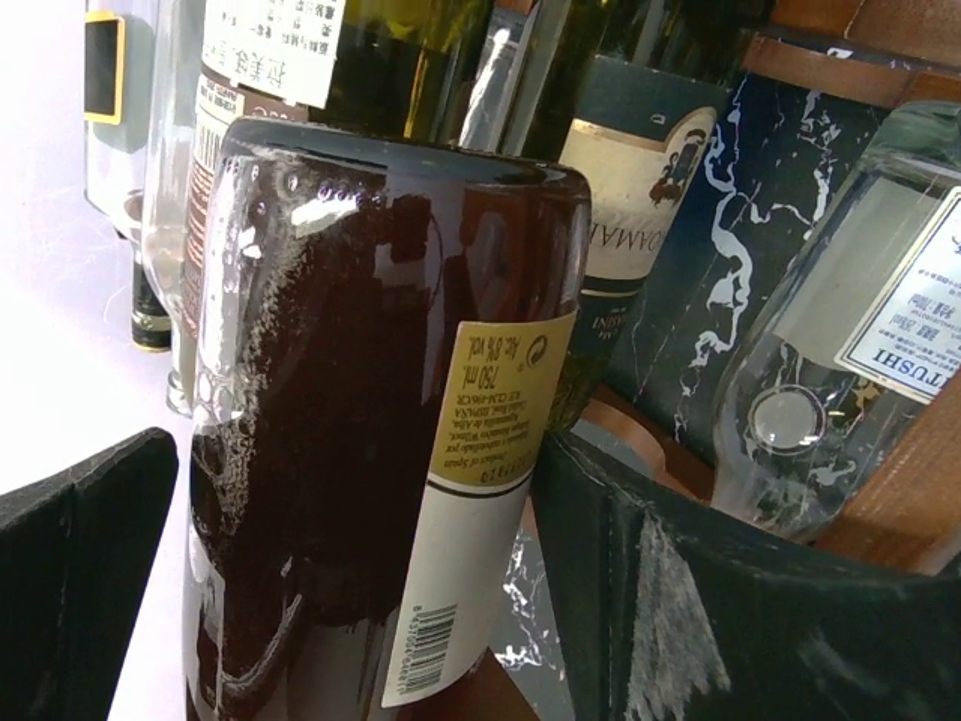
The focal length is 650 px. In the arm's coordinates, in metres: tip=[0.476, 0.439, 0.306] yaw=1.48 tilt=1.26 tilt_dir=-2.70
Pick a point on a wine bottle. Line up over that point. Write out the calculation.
Wine bottle: pixel (397, 248)
Where the gripper would land: (870, 430)
Gap right in the picture ~ 0.054 m, after correcting for the viewing angle (in raw pixels, the point is left of the landing spot)
Gap up in the picture ~ 0.029 m
Picture right, in the arm's axes = (cos(yaw), sin(yaw)) = (cos(1.48), sin(1.48)) = (0.091, 0.996)
Picture up, in the arm's axes = (-sin(yaw), cos(yaw)) = (-0.996, 0.091)
Move = gap right * picture right + gap up * picture up = 0.054 * (0.091, 0.996) + 0.029 * (-0.996, 0.091) = (-0.024, 0.056) m
Goal = tip + move = (0.476, 0.439) + (-0.024, 0.056) = (0.452, 0.495) m
Length of the move = sqrt((-0.024)**2 + 0.056**2) = 0.061 m
Lined up to begin with (within 0.02 m)? 0.061 >= 0.02, so no
